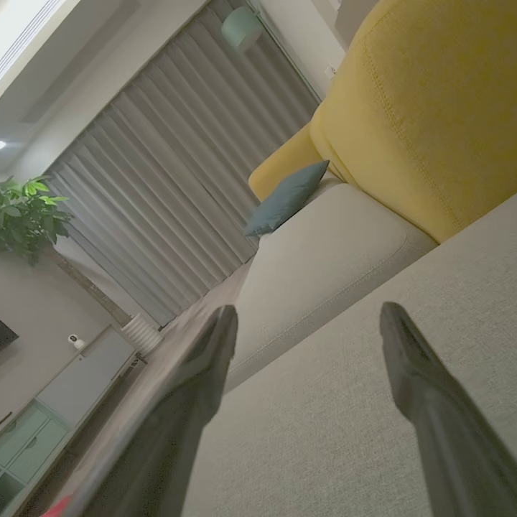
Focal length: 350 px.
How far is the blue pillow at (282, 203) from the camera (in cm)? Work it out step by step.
Real size ≈ 50.6 cm
Opposite edges: (253, 235), (321, 162)
Size in pixels = √((321 - 253)² + (235 - 162)²) = 100 px
Distance = focal length × real size / size in pixels = 350 × 50.6 / 100 = 177.1 cm
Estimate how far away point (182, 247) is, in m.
3.894
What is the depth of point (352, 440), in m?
0.285
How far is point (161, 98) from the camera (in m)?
3.384
